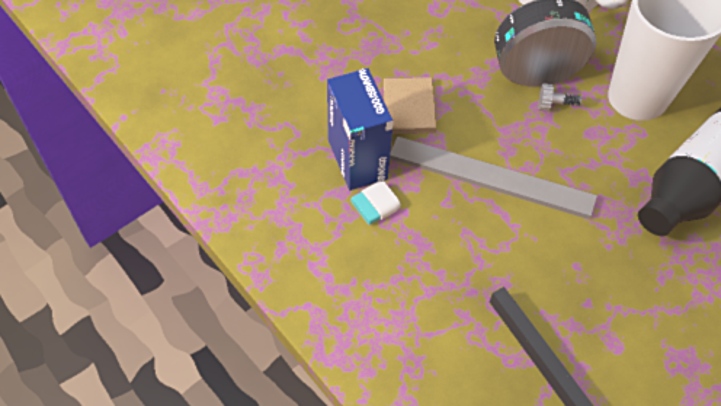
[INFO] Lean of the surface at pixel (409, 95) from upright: 90 degrees
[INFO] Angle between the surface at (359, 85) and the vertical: 90 degrees
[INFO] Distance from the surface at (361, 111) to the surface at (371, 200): 0.08 m
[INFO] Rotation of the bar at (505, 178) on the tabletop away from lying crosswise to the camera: 20 degrees
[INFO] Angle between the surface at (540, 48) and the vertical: 0 degrees
